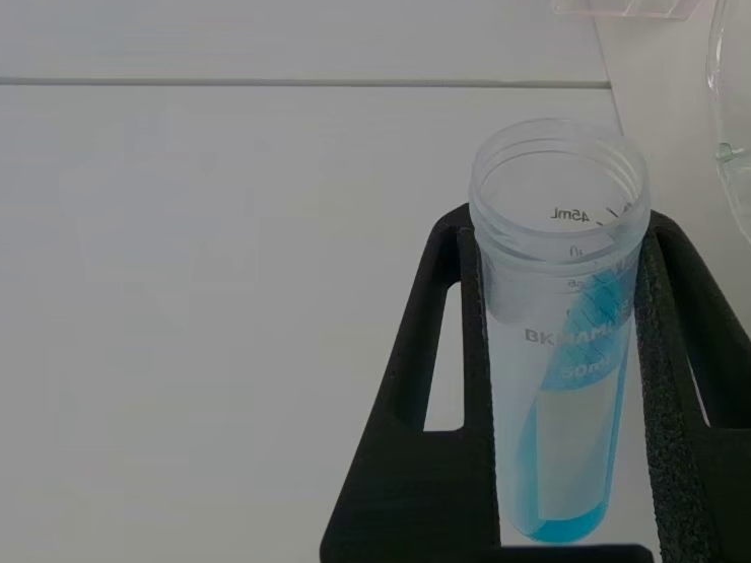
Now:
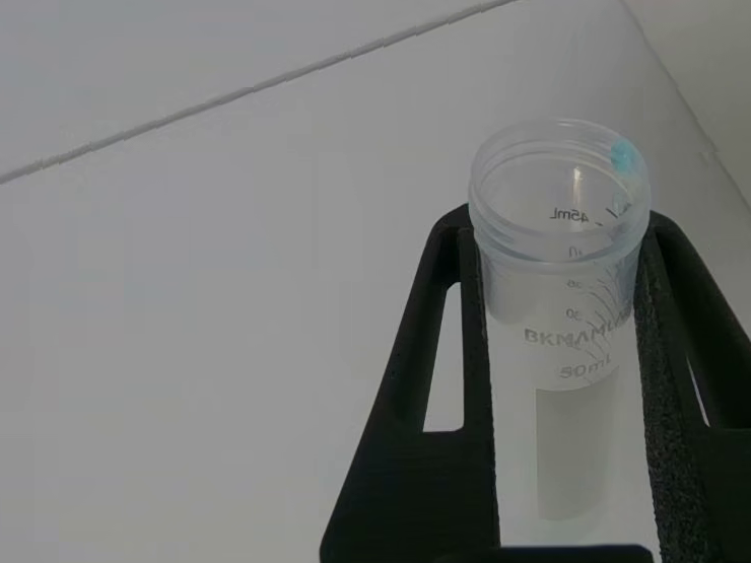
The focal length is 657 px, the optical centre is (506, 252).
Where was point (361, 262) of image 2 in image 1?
[284, 275]
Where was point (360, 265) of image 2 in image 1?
[282, 278]
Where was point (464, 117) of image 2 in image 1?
[434, 173]
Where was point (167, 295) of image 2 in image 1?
[78, 244]
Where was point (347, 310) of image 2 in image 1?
[251, 317]
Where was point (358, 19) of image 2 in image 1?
[368, 54]
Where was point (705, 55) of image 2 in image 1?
[677, 189]
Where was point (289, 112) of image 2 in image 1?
[270, 113]
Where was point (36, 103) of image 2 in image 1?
[30, 25]
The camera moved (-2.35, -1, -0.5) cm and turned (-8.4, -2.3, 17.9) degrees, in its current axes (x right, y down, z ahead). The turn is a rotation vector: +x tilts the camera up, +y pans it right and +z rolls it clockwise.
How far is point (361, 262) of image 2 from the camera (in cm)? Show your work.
Same point in image 1: (284, 275)
Lens distortion: small
Corrected for the turn = (284, 275) rotated by (8.4, 2.3, -17.9) degrees = (316, 243)
Shift in x = 316 - 361 = -45 px
Pixels from centre = 316 - 506 = -190 px
Depth = (focal length · move right - pixels from centre · move ahead) / shift = (657 · (-2.35) - (-190) · (-0.5)) / (-45) = (-1543.95 - 95) / (-45) = -1638.95 / (-45) = 36.4 cm
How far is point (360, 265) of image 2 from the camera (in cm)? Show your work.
Same point in image 1: (282, 278)
Lens distortion: small
Corrected for the turn = (282, 278) rotated by (8.4, 2.3, -17.9) degrees = (315, 246)
Shift in x = 315 - 360 = -45 px
Pixels from centre = 315 - 506 = -191 px
Depth = (focal length · move right - pixels from centre · move ahead) / shift = (657 · (-2.35) - (-191) · (-0.5)) / (-45) = (-1543.95 - 95.5) / (-45) = -1639.45 / (-45) = 36.4 cm
